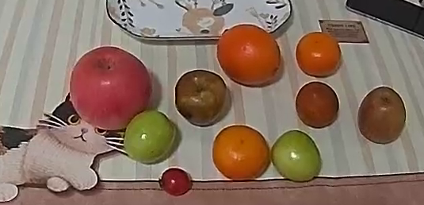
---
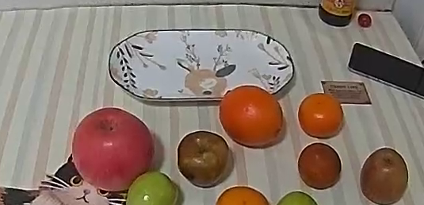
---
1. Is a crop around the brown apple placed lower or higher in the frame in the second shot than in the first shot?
Lower
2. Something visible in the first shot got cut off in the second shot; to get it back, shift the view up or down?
Down
